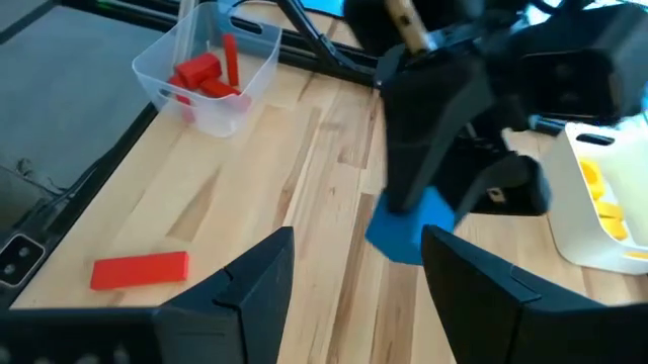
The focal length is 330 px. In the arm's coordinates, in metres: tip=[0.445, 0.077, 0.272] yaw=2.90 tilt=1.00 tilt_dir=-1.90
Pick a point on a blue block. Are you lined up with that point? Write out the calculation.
Blue block: at (395, 231)
Going straight down, the gripper lands at: (303, 361)
Gap right in the image ~ 0.025 m
Gap up in the image ~ 0.025 m
Image right, in the arm's axes = (cos(yaw), sin(yaw)) = (cos(2.90), sin(2.90)) = (-0.971, 0.239)
Image up, in the arm's axes = (-sin(yaw), cos(yaw)) = (-0.239, -0.971)
Move = gap right * image right + gap up * image up = 0.025 * (-0.971, 0.239) + 0.025 * (-0.239, -0.971) = (-0.030, -0.018) m
Target = tip + move = (0.445, 0.077) + (-0.030, -0.018) = (0.415, 0.059) m
Length of the move = sqrt((-0.030)**2 + (-0.018)**2) = 0.035 m
Lined up (within 0.02 m)? 0.035 >= 0.02, so no
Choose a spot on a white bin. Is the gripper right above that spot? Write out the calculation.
White bin: at (219, 114)
Going straight down, the gripper lands at: (303, 361)
Gap right in the image ~ -0.133 m
Gap up in the image ~ 0.280 m
Image right, in the arm's axes = (cos(yaw), sin(yaw)) = (cos(2.90), sin(2.90)) = (-0.971, 0.239)
Image up, in the arm's axes = (-sin(yaw), cos(yaw)) = (-0.239, -0.971)
Move = gap right * image right + gap up * image up = -0.133 * (-0.971, 0.239) + 0.280 * (-0.239, -0.971) = (0.062, -0.304) m
Target = tip + move = (0.445, 0.077) + (0.062, -0.304) = (0.507, -0.227) m
Length of the move = sqrt(0.062**2 + (-0.304)**2) = 0.310 m
Lined up (within 0.02 m)? 0.310 >= 0.02, so no
